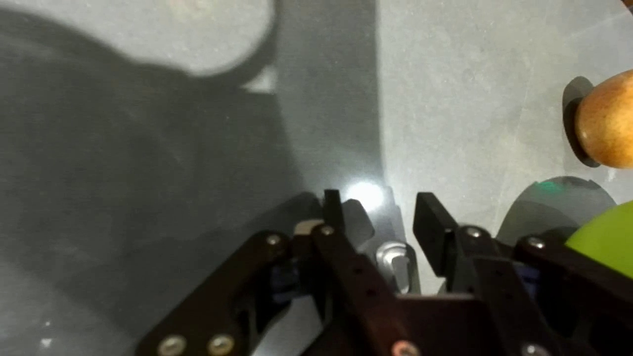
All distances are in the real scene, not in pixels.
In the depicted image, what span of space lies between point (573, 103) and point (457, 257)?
0.23 m

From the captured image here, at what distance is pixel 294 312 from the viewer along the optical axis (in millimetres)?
163

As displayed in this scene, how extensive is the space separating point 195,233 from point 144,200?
0.02m

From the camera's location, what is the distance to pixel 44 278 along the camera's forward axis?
0.409 feet

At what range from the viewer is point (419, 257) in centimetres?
19.7

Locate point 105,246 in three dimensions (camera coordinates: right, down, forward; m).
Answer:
(-0.078, 0.025, 0.133)

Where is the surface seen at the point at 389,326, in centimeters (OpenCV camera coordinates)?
(1.5, 3.0, 7.4)

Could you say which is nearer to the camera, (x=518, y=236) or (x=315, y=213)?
(x=315, y=213)

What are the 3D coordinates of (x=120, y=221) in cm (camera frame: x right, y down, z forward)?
(-7.4, 1.6, 13.6)

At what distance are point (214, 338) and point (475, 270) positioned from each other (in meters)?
0.07

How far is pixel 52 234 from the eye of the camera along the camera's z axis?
4.99 inches

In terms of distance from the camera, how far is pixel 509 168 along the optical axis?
0.785 feet

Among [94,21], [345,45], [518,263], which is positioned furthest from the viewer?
[345,45]

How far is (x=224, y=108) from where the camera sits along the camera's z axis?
0.16m

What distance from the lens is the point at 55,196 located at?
128 mm

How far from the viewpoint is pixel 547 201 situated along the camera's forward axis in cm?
25.3

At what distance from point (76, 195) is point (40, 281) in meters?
0.03

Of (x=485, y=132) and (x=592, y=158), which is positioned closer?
(x=485, y=132)

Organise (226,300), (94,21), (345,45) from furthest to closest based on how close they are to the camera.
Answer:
(345,45) → (94,21) → (226,300)

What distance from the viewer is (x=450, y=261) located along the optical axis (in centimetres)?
13.6

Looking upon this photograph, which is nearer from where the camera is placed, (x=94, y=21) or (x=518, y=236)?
(x=94, y=21)

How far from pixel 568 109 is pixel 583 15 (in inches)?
3.66
